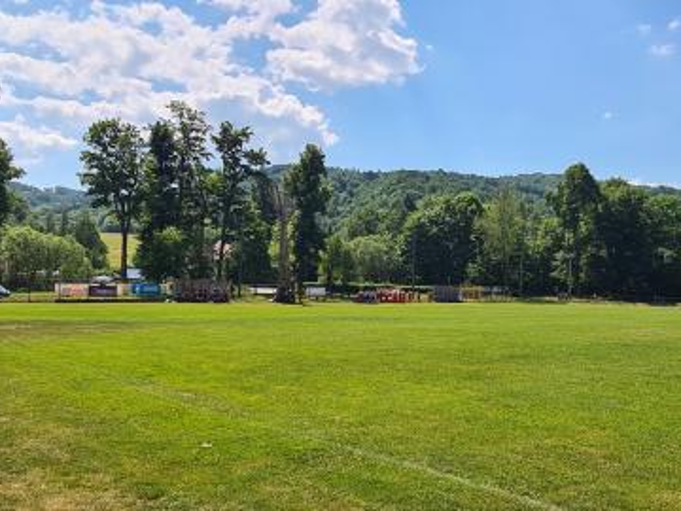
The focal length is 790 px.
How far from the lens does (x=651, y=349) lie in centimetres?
2327

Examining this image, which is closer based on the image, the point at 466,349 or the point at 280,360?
the point at 280,360

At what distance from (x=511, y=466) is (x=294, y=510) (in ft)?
9.07

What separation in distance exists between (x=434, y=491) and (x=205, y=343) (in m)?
16.3

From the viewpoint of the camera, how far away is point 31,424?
415 inches

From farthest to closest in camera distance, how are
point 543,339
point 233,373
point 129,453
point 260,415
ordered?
point 543,339
point 233,373
point 260,415
point 129,453

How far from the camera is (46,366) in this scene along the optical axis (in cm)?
1707

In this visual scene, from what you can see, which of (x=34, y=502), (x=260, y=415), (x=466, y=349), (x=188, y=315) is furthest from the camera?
(x=188, y=315)

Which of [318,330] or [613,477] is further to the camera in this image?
[318,330]

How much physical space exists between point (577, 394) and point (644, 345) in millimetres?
12052

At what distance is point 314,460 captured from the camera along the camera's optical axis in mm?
8816

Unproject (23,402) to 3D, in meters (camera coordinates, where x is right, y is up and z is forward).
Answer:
(-4.96, -2.30, 12.27)

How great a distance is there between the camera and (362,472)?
330 inches

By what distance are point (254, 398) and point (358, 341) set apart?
11751 millimetres

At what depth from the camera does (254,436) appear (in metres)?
10.0

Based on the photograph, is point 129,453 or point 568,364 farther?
point 568,364

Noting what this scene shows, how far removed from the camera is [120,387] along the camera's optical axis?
14.0 metres

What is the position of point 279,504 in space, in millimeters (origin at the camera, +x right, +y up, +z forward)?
(-566, -2286, 7240)

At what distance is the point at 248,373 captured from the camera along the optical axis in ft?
52.8

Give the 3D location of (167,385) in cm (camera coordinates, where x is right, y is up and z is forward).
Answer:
(-317, -238, 1439)

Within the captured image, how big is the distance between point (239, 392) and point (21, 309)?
120 ft

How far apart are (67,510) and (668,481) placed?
5933 millimetres

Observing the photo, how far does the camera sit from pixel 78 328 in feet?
97.0
